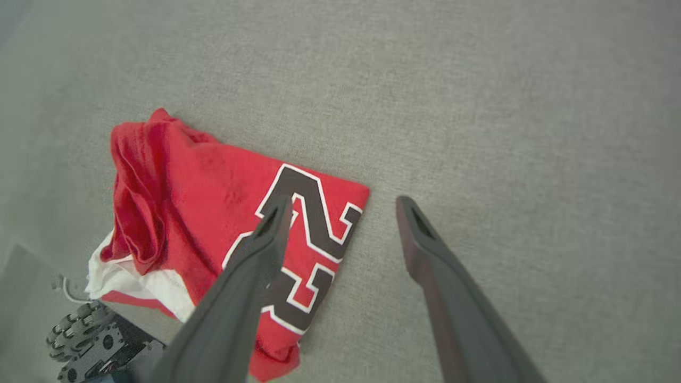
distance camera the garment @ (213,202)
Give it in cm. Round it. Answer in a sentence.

The garment @ (213,202) sits 19 centimeters from the camera.

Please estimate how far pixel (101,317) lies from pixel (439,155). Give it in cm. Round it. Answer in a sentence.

Pixel (101,317) and pixel (439,155) are 64 centimeters apart.

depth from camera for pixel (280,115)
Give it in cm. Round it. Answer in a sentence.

The distance between the lens and pixel (280,115) is 23 centimeters.

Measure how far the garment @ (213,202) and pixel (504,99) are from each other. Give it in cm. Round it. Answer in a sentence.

The garment @ (213,202) and pixel (504,99) are 23 centimeters apart.

